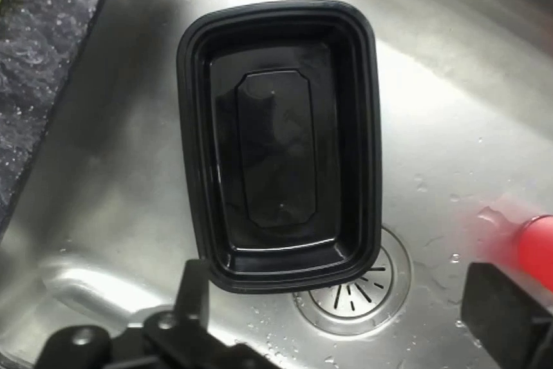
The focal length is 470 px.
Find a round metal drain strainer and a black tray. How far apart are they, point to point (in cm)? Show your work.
Round metal drain strainer: at (347, 308), depth ≈ 45.8 cm
Black tray: at (279, 78), depth ≈ 39.9 cm
Gap in the image plane ≈ 21.7 cm
Depth gap = 45.8 - 39.9 = 5.9 cm
Total distance = √(gap in the image plane² + depth gap²) = √(21.7² + 5.9²) = 22.5 cm
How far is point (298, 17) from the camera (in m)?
0.350
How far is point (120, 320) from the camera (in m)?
0.409
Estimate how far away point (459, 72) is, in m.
0.402
